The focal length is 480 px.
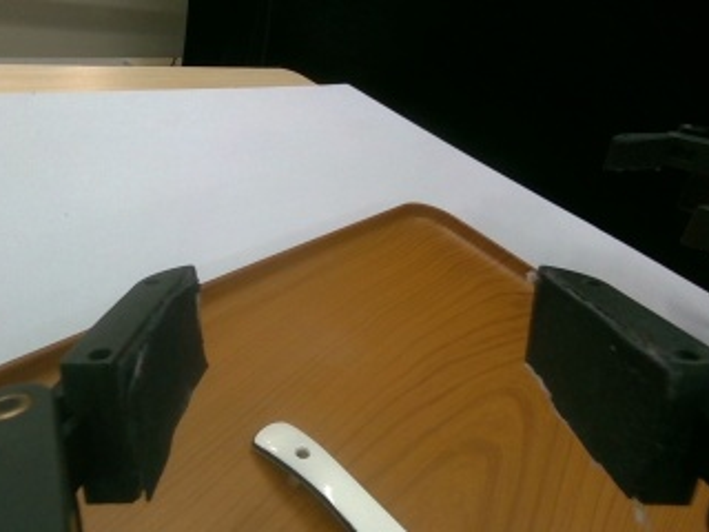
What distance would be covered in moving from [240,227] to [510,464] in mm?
197

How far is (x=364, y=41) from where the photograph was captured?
133.0 cm

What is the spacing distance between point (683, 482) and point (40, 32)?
1640 millimetres

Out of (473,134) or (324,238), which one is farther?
(473,134)

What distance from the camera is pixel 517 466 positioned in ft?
0.73

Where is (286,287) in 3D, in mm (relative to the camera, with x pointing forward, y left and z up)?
(262, 37, -12)

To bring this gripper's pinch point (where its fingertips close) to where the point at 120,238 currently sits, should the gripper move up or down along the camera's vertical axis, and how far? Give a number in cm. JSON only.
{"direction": "up", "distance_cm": 2.2}

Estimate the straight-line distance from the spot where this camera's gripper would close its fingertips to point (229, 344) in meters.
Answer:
0.12

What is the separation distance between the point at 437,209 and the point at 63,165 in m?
0.27

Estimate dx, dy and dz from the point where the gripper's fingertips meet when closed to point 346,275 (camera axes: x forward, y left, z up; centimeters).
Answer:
(17.8, 0.6, 0.2)

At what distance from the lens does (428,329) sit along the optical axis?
0.916 ft

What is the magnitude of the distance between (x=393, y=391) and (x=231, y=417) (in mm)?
80

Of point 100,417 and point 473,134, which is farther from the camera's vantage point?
point 473,134

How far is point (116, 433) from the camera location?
60 millimetres

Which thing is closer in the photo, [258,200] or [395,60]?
[258,200]

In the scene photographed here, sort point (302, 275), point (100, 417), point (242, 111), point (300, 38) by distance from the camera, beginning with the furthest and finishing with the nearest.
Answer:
1. point (300, 38)
2. point (242, 111)
3. point (302, 275)
4. point (100, 417)

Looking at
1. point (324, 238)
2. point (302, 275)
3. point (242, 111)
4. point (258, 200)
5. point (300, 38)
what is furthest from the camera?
point (300, 38)

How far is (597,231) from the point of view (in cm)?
51.5

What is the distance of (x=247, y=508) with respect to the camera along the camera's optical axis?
16.2 cm

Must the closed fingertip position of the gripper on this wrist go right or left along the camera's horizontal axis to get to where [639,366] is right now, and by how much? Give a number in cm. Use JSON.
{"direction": "right", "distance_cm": 4.1}

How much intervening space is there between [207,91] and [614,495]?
436mm

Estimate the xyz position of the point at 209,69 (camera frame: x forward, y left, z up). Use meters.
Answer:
(0.555, 0.172, 0.232)

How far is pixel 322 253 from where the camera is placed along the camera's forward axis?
0.30 metres

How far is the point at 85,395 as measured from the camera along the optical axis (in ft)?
0.19

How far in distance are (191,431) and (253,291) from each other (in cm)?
8.9

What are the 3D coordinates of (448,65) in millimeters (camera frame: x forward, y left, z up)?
(1232, -235, 506)

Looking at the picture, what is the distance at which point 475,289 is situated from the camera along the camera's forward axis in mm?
334
